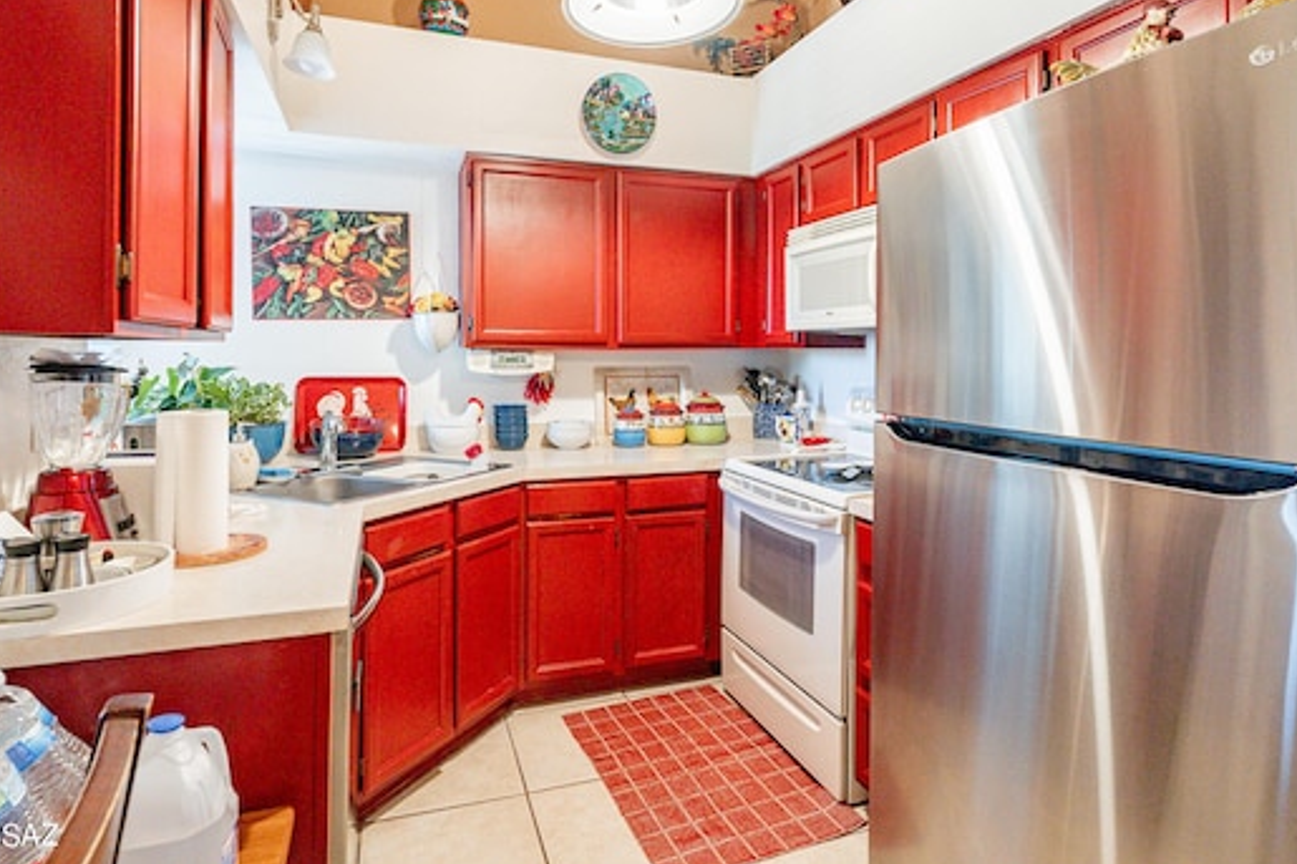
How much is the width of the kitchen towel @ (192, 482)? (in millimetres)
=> The kitchen towel @ (192, 482) is roughly 143 millimetres across.
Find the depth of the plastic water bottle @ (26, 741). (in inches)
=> The plastic water bottle @ (26, 741) has a depth from the camera of 39.5 inches.
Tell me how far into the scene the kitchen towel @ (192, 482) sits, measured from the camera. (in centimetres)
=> In camera coordinates, the kitchen towel @ (192, 482) has a depth of 164.4 centimetres.
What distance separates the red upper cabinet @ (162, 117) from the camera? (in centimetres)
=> From the lens, the red upper cabinet @ (162, 117) is about 149.6 centimetres away.
